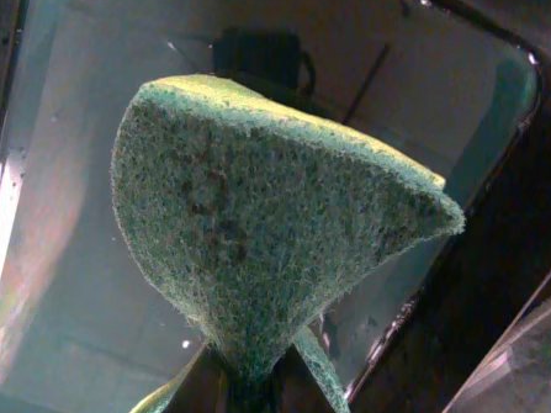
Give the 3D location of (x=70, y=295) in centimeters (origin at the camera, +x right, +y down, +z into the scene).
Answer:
(-8.6, 3.7, 16.1)

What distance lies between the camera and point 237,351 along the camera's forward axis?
76mm

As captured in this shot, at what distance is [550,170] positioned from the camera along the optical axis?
0.134 metres

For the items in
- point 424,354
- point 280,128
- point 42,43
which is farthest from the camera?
point 424,354

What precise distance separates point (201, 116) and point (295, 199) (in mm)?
21

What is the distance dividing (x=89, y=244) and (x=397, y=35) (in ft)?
0.446

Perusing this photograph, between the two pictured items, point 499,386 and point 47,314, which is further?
point 499,386

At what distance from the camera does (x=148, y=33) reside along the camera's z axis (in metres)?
0.130

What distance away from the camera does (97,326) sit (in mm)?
167

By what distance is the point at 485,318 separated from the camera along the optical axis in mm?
137

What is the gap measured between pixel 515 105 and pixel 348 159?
0.108m

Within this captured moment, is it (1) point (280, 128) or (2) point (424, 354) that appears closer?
(1) point (280, 128)

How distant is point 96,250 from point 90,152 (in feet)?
0.131

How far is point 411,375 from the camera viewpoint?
15.8 cm

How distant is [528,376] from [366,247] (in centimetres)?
16.3

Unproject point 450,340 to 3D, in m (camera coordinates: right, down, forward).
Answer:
(0.063, 0.049, 0.147)

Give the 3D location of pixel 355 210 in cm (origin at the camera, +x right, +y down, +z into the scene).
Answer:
(1.4, 0.1, 7.1)

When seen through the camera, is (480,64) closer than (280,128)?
No

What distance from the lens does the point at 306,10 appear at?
0.429 ft

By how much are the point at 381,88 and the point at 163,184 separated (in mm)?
97

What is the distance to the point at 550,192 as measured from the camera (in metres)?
0.132

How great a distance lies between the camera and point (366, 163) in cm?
6.9

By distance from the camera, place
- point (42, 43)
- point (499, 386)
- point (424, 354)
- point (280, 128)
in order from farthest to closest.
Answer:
1. point (499, 386)
2. point (424, 354)
3. point (42, 43)
4. point (280, 128)
